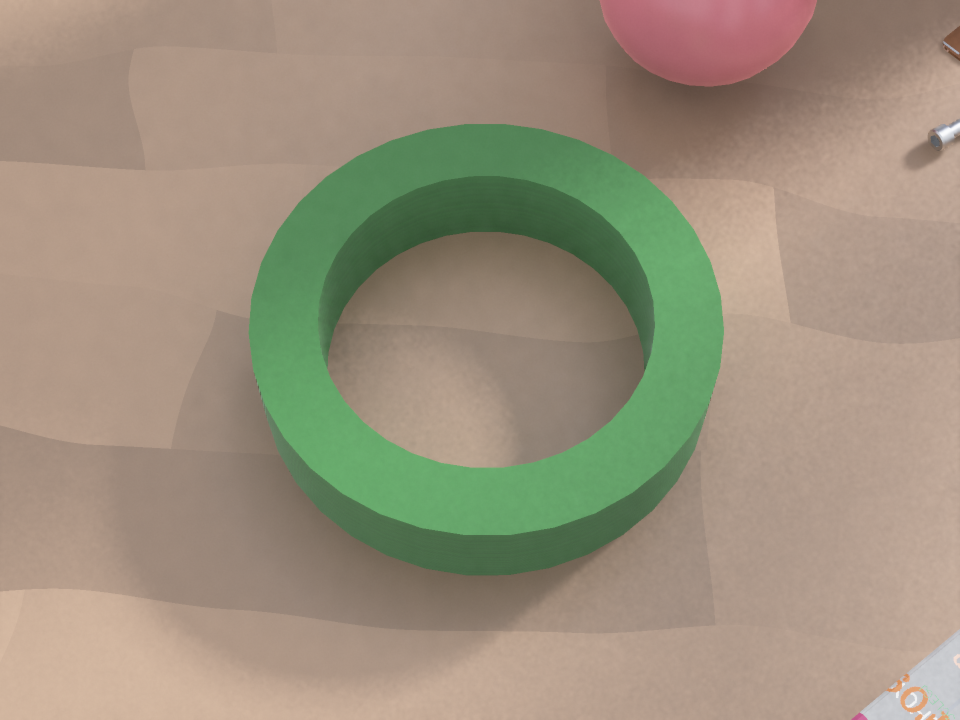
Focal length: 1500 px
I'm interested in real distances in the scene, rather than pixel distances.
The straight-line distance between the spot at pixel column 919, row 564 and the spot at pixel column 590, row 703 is 0.081 m.
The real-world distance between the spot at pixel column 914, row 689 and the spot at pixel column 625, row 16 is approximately 0.176 m.
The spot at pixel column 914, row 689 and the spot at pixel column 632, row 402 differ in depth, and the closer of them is the spot at pixel column 914, row 689.
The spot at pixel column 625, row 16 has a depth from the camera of 0.370 m.
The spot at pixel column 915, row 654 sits 0.326 m from the camera.
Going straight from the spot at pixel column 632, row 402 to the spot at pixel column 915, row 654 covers 0.082 m.
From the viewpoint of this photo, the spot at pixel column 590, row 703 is 0.321 m away.
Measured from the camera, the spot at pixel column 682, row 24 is 0.361 m away.
